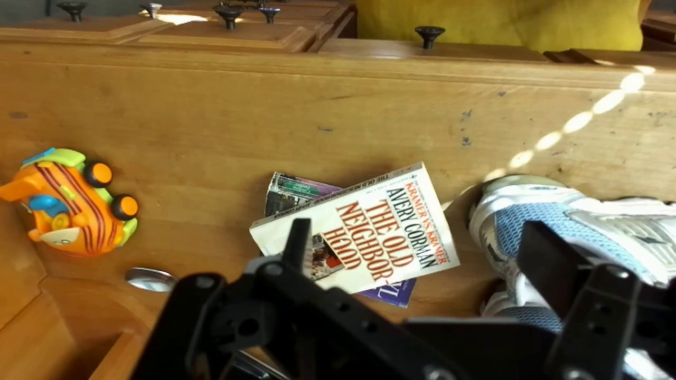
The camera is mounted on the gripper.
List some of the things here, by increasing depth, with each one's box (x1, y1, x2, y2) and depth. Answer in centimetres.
- blue white sneaker: [469, 175, 676, 380]; 31.8 cm
- white paperback book: [250, 162, 459, 293]; 35.5 cm
- purple book: [265, 172, 416, 308]; 37.5 cm
- orange toy car: [0, 148, 139, 256]; 38.6 cm
- wooden drawer cabinet: [318, 39, 548, 63]; 39.0 cm
- wooden drawer cabinet: [130, 21, 316, 52]; 40.0 cm
- wooden drawer cabinet: [0, 15, 172, 44]; 40.3 cm
- metal spoon: [125, 267, 178, 292]; 47.9 cm
- wooden drawer cabinet: [158, 9, 337, 39]; 54.9 cm

